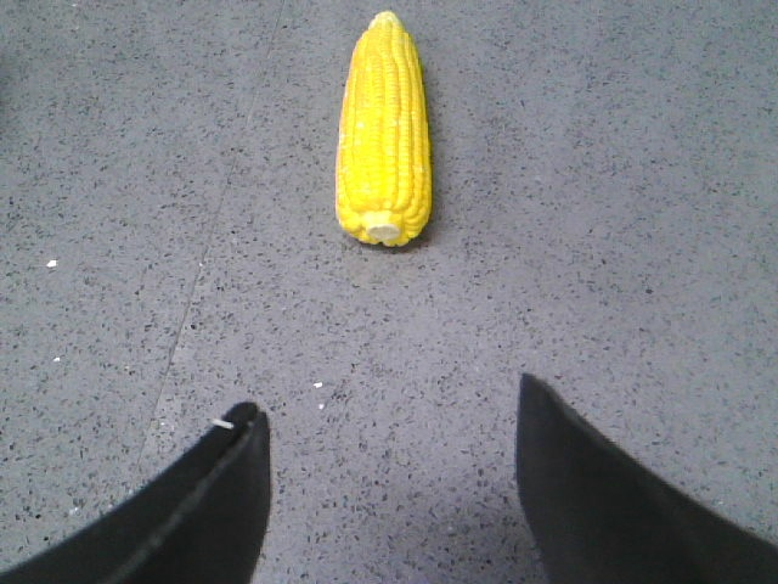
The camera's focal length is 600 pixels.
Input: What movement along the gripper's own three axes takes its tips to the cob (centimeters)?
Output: left: 0.6 cm / up: 1.6 cm / forward: 20.4 cm
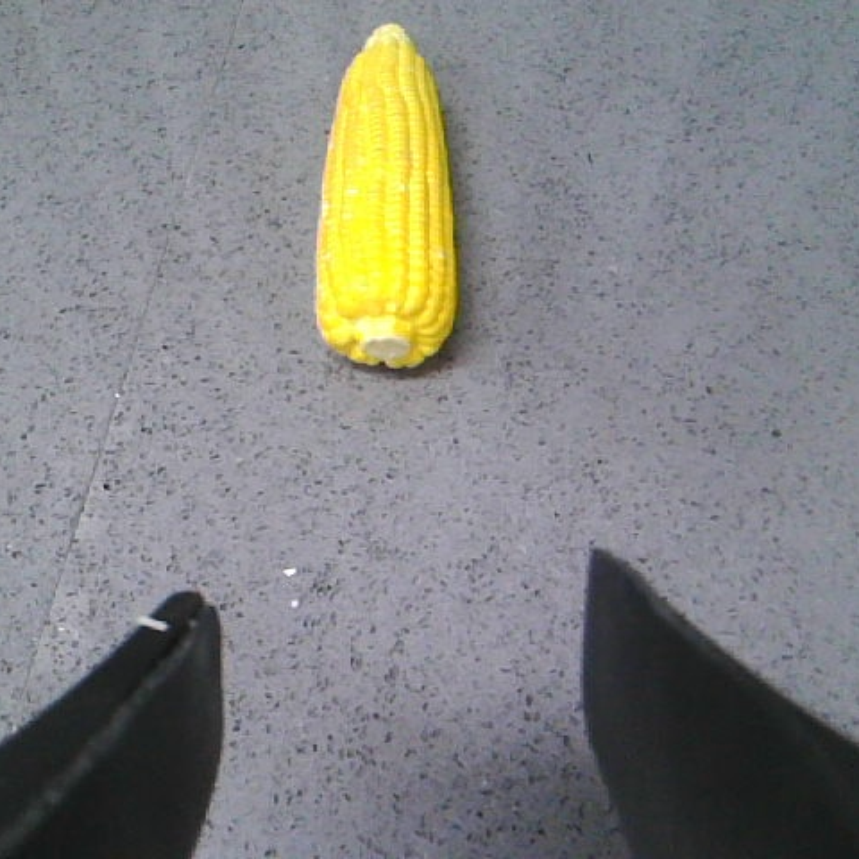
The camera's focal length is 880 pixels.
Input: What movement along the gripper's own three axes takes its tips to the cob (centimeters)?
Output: left: 0.6 cm / up: 1.8 cm / forward: 20.9 cm
